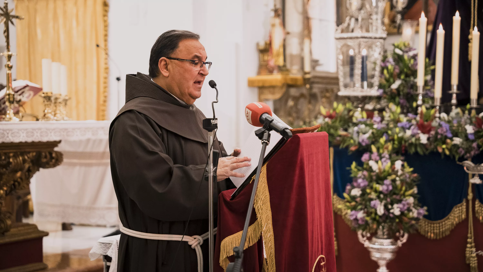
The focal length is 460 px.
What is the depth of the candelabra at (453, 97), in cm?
374.0
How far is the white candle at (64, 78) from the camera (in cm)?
497.3
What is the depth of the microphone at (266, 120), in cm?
181.5
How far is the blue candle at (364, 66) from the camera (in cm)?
447.7
